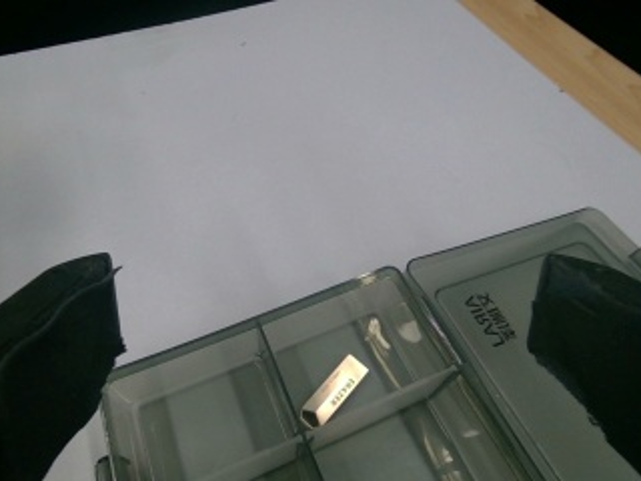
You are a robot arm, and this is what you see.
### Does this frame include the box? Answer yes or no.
Yes

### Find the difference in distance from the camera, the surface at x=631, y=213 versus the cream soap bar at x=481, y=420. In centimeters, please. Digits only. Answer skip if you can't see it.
skip

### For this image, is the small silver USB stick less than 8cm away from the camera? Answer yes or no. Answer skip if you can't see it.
No

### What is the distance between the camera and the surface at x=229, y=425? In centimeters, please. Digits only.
18.8

